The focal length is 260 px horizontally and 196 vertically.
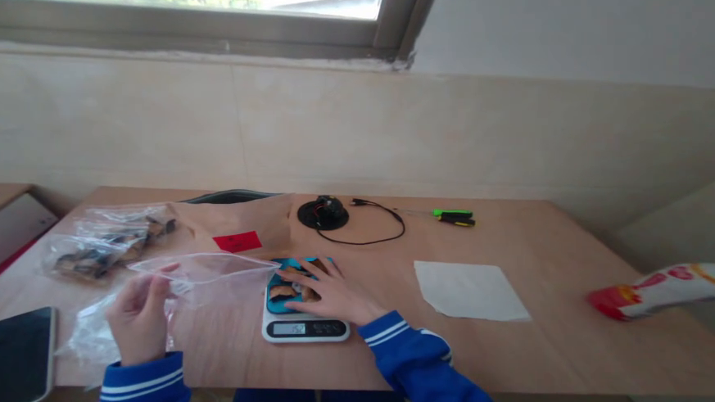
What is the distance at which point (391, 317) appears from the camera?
1.212ft

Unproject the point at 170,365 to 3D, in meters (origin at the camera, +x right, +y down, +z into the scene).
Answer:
(-0.186, 0.222, 0.219)

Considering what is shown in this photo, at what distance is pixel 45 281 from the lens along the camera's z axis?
1.091 feet

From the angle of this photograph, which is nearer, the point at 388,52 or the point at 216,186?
the point at 388,52

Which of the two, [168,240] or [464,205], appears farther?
[464,205]

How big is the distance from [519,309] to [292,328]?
395mm

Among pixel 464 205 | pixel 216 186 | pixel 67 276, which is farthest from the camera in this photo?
pixel 464 205

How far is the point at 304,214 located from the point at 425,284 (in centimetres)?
31.2

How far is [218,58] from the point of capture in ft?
1.37

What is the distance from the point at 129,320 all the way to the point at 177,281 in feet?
0.20

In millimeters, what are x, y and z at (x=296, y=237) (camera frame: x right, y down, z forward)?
(-135, 107, 553)

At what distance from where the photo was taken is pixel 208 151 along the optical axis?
547mm

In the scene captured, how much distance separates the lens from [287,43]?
1.397 feet

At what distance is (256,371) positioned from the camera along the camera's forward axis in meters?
0.33

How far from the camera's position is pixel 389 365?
0.32 metres

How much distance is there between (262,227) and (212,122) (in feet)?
1.10

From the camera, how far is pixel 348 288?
40.1 cm

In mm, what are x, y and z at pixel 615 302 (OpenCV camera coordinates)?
(409, 225, 518)

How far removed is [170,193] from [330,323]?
22.10 inches

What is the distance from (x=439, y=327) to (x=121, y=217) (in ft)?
2.09

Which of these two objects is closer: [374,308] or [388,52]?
[374,308]

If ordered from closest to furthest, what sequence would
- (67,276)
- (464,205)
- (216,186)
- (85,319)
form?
(85,319) < (67,276) < (216,186) < (464,205)

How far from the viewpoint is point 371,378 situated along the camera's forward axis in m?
0.35
